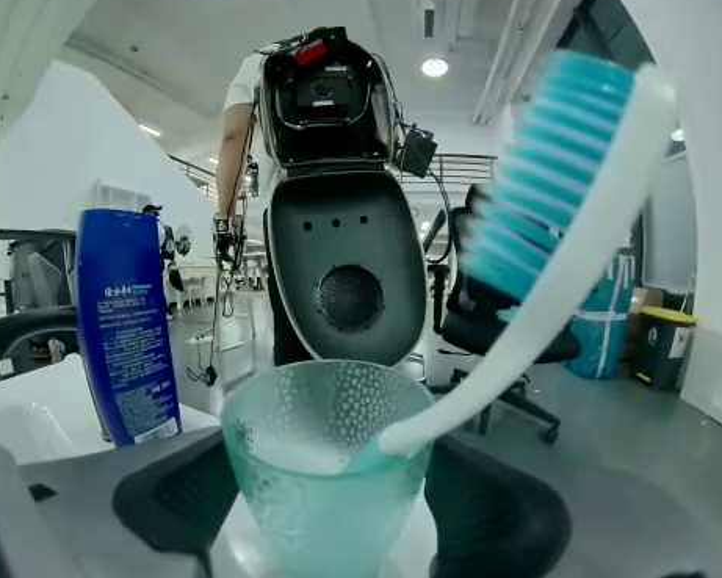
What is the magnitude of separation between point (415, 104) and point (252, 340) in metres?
6.178

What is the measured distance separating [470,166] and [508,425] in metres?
5.879

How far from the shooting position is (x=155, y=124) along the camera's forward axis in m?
4.663

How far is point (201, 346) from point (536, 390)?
2.464 m

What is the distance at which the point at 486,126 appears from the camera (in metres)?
4.955

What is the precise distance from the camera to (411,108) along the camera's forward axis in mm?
5037

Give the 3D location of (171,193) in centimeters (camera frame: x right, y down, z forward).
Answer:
(-305.7, -166.3, 308.0)

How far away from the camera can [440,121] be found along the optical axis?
16.769 feet

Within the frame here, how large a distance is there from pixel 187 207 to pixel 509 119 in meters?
6.513

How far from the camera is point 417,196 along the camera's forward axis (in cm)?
532.0

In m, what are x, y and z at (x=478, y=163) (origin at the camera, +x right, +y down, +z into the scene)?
(2.806, -2.983, 5.116)

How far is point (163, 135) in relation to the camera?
515.1 cm

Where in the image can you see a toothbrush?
(547,246)

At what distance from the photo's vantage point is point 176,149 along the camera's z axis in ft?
18.590

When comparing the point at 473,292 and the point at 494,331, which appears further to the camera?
the point at 473,292

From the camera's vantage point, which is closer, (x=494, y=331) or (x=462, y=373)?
(x=494, y=331)

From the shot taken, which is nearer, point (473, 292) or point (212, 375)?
point (212, 375)

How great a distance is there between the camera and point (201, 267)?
3643mm
